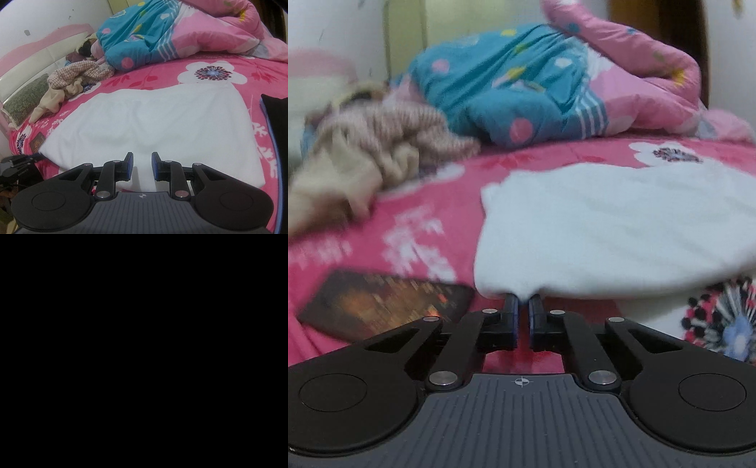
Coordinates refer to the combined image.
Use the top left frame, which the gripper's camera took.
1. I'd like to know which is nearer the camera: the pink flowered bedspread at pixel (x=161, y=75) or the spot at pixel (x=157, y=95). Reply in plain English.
Pretty sure it's the spot at pixel (x=157, y=95).
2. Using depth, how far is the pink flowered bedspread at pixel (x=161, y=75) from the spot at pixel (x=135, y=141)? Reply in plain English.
Around 0.343m.
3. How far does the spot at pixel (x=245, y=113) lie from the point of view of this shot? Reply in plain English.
0.202m, roughly.
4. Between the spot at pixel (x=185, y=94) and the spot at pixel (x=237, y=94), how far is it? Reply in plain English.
Approximately 0.127m.
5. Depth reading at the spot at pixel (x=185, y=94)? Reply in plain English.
The camera is 0.304m from the spot at pixel (x=185, y=94).
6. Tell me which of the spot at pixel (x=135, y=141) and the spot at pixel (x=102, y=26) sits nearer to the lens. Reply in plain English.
The spot at pixel (x=135, y=141) is in front.
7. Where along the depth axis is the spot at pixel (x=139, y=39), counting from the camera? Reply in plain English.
It's 0.567m away.
